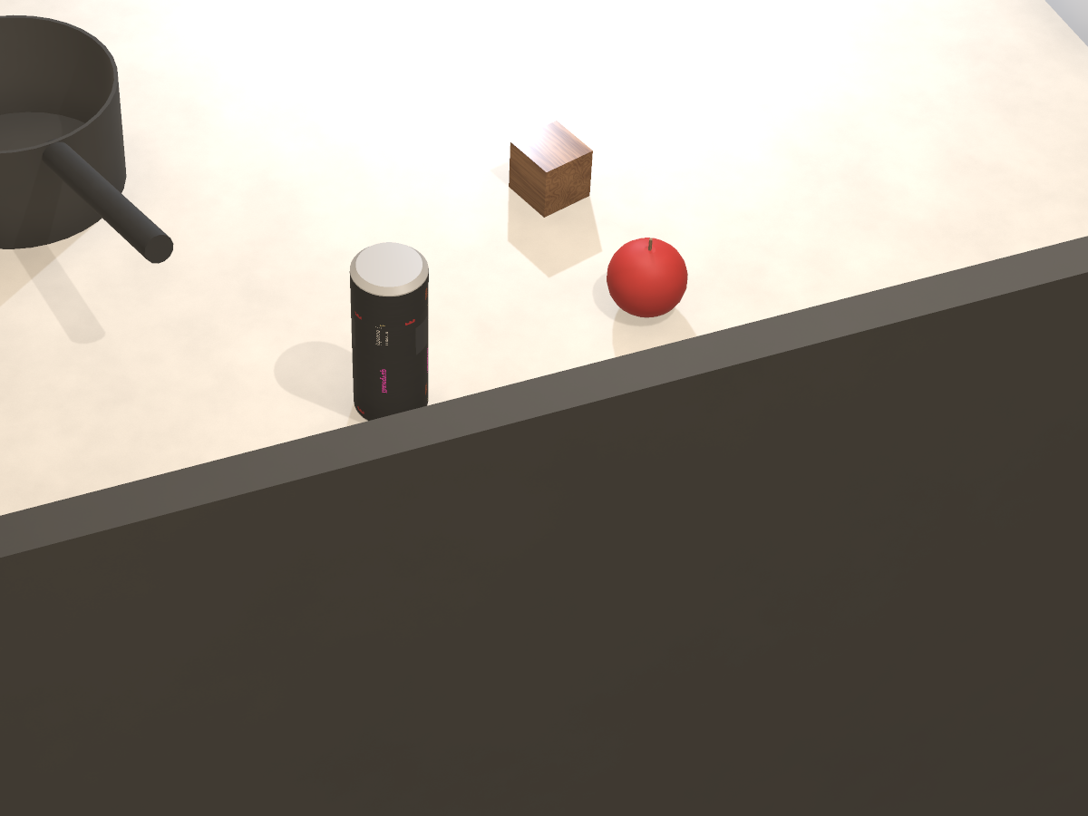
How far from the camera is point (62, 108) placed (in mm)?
1813

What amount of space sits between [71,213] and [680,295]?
1.526ft

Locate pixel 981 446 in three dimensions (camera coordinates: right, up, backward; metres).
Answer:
(0.195, -0.017, -1.004)

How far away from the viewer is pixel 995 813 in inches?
49.52

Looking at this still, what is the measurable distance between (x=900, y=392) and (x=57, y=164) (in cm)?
86.6

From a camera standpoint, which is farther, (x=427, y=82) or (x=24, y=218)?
(x=427, y=82)

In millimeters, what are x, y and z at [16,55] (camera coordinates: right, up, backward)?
(-416, 278, -1781)

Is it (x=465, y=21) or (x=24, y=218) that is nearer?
(x=24, y=218)

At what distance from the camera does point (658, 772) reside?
108.9 cm

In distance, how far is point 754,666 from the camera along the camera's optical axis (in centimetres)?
105.7

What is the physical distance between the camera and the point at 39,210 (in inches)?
66.50

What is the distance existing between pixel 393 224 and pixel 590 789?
0.758 metres

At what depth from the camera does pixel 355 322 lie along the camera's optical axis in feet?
5.033

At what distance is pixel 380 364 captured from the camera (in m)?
1.547

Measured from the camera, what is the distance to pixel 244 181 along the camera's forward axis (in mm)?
1776

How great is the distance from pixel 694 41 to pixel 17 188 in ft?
1.967
